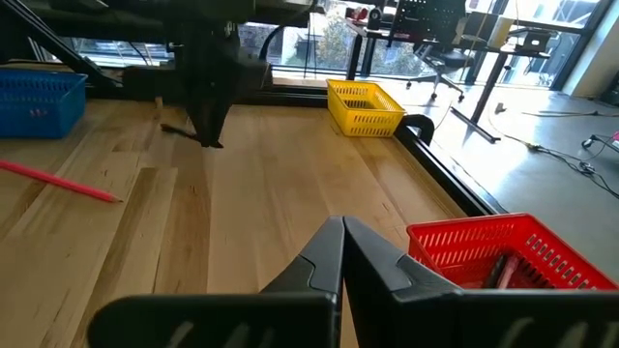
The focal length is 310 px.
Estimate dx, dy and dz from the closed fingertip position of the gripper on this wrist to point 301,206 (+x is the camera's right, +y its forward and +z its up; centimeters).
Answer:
(-2.8, 26.8, -2.0)

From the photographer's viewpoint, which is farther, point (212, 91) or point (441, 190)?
point (441, 190)

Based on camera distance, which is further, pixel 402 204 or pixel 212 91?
pixel 402 204

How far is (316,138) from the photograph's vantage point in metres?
0.528

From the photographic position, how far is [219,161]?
42.9 cm

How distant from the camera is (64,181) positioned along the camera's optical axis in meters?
0.344

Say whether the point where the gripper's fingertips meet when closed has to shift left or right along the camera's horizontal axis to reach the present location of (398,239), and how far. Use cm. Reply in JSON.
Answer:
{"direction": "right", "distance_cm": 8.3}

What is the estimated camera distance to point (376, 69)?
137.02 inches

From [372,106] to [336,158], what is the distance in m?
0.221

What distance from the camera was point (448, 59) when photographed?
3428mm

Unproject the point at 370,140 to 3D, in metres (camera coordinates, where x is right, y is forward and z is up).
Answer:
(0.097, 0.550, 0.059)

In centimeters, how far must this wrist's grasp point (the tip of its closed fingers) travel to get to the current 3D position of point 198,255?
22.9

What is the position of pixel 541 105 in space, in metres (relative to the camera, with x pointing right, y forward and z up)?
(2.807, 3.867, 0.850)

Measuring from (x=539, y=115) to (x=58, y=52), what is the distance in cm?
433.4

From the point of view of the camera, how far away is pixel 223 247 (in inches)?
12.07

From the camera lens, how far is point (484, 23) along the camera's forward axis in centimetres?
227.0

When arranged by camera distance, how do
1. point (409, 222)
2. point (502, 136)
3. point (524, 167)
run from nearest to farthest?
point (409, 222) < point (524, 167) < point (502, 136)

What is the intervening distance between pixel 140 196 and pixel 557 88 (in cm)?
570.0

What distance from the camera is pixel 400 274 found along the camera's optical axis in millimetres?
65

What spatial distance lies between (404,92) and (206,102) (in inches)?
133.26

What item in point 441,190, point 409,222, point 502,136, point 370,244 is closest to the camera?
point 370,244

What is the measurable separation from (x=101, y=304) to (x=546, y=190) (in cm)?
264.3

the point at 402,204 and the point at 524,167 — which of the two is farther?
the point at 524,167

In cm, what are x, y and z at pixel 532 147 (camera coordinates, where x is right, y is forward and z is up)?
(194.6, 279.1, 24.0)

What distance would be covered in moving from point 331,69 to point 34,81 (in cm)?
323.8

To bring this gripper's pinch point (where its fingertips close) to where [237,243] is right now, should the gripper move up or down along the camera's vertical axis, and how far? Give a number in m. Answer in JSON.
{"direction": "down", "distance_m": 0.051}

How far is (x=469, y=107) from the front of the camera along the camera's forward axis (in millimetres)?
3343
